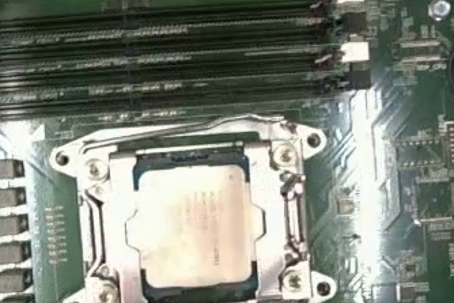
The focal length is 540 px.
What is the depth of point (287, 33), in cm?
20.2
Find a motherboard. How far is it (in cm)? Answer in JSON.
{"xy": [26, 196], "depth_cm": 20.3}
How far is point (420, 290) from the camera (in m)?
0.207
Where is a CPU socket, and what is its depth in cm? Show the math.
Location: (195, 239)
Opposite edges: (81, 231), (304, 215)
Apparent span = sqrt((304 - 81)^2 + (231 - 215)^2) = 224 px
Real span: about 8.3 cm
Depth = focal length * real span / apparent span = 540 * 8.3 / 224 = 20.0 cm
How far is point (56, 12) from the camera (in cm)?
20.2
